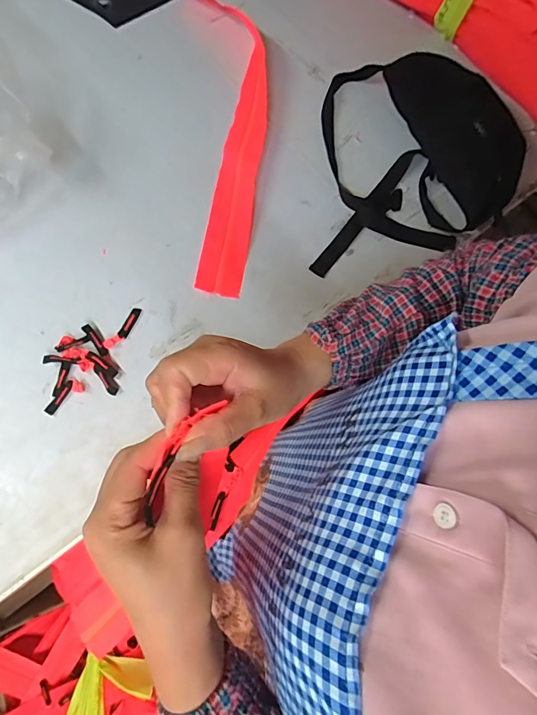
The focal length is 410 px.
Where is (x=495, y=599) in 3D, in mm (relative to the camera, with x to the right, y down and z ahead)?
(91, 99, 172)

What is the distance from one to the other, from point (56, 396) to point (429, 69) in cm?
66.2

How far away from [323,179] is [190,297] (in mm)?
264

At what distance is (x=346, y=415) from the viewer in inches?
12.28

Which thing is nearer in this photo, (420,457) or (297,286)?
(420,457)

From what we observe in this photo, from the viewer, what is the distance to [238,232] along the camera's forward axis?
0.577m

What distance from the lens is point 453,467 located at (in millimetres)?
214

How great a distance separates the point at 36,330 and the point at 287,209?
0.382 metres

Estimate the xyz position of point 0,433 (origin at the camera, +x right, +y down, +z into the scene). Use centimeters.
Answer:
(-32.4, 9.2, 47.6)

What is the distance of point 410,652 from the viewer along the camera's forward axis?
0.594ft

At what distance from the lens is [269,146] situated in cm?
62.2

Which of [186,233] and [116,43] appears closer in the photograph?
[186,233]

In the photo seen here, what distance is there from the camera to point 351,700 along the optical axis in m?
0.176

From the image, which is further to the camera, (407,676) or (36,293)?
(36,293)

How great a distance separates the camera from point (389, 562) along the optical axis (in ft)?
0.685

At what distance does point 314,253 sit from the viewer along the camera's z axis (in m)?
0.586

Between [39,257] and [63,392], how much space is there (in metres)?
0.193

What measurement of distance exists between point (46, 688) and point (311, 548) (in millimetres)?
915

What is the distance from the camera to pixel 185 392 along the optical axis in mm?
243

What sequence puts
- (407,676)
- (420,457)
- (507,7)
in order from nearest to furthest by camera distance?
(407,676)
(420,457)
(507,7)

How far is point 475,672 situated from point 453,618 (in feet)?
0.063

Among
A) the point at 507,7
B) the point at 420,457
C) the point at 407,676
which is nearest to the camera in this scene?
the point at 407,676

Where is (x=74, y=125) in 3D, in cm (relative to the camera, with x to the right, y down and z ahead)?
(-29.5, -34.7, 61.4)
